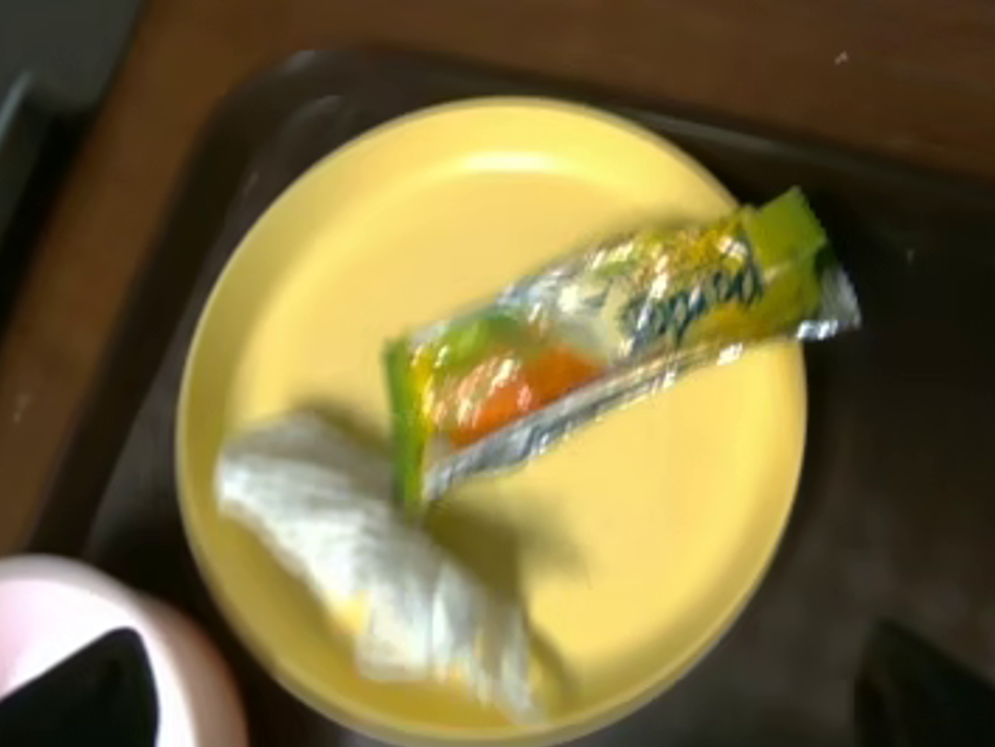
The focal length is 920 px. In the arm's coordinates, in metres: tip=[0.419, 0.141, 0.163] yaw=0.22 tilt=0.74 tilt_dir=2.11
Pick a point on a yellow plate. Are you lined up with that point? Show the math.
Yellow plate: pixel (628, 529)
Going straight down, the gripper lands at: (650, 658)
Error right in the picture ~ -0.005 m
Error up in the picture ~ 0.035 m
Picture right, in the arm's axes = (cos(yaw), sin(yaw)) = (cos(0.22), sin(0.22)) = (0.976, 0.218)
Picture up, in the arm's axes = (-sin(yaw), cos(yaw)) = (-0.218, 0.976)
Move = error right * picture right + error up * picture up = -0.005 * (0.976, 0.218) + 0.035 * (-0.218, 0.976) = (-0.013, 0.033) m
Goal = tip + move = (0.419, 0.141) + (-0.013, 0.033) = (0.406, 0.174) m
Length of the move = sqrt((-0.013)**2 + 0.033**2) = 0.035 m
Lined up (within 0.02 m)? 0.035 >= 0.02, so no
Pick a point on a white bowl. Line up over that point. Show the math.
White bowl: pixel (29, 605)
Going straight down, the gripper lands at: (650, 658)
Error right in the picture ~ -0.173 m
Error up in the picture ~ 0.013 m
Picture right, in the arm's axes = (cos(yaw), sin(yaw)) = (cos(0.22), sin(0.22)) = (0.976, 0.218)
Picture up, in the arm's axes = (-sin(yaw), cos(yaw)) = (-0.218, 0.976)
Move = error right * picture right + error up * picture up = -0.173 * (0.976, 0.218) + 0.013 * (-0.218, 0.976) = (-0.172, -0.025) m
Goal = tip + move = (0.419, 0.141) + (-0.172, -0.025) = (0.247, 0.116) m
Length of the move = sqrt((-0.172)**2 + (-0.025)**2) = 0.174 m
Lined up already (within 0.02 m)? 0.174 >= 0.02, so no
